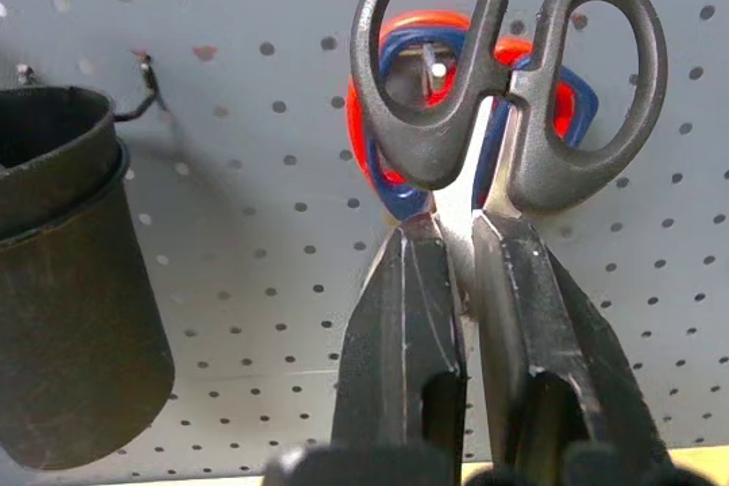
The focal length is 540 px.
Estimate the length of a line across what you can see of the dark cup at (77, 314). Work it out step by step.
Real size: about 13.3 cm
Endpoints: (77, 87), (77, 466)
Apparent size = 466 - 87 = 379 px
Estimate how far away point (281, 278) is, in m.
0.259
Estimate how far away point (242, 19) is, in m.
0.195
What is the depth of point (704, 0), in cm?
19.5
